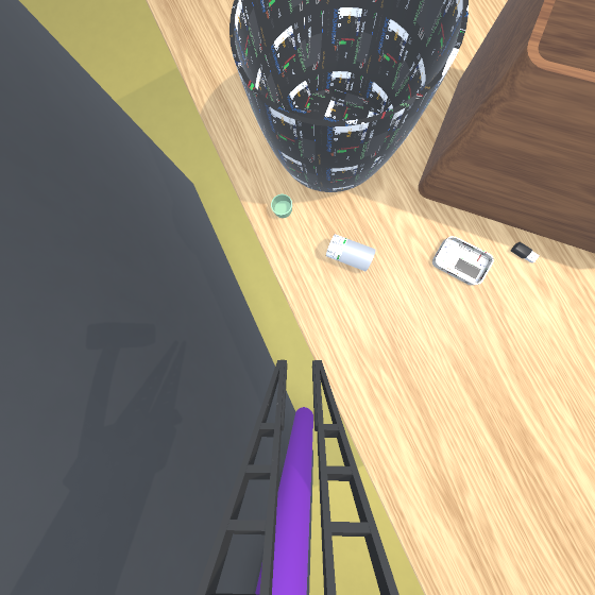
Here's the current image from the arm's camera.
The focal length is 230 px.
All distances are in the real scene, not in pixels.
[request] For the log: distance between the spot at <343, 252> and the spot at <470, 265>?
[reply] 181 millimetres.
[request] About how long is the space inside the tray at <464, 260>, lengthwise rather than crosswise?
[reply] 64 millimetres.
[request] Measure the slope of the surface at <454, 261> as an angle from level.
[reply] 0°.
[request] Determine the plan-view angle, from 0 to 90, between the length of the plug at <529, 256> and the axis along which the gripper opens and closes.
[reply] 37°.
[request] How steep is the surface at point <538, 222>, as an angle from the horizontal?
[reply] 90°.
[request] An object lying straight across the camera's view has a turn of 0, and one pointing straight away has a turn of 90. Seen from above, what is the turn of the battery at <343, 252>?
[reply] 23°.
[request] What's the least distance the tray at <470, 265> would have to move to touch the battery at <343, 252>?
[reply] 85 millimetres.
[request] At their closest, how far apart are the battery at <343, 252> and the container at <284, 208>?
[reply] 75 millimetres.
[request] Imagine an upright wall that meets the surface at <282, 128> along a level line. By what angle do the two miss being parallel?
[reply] 2°.
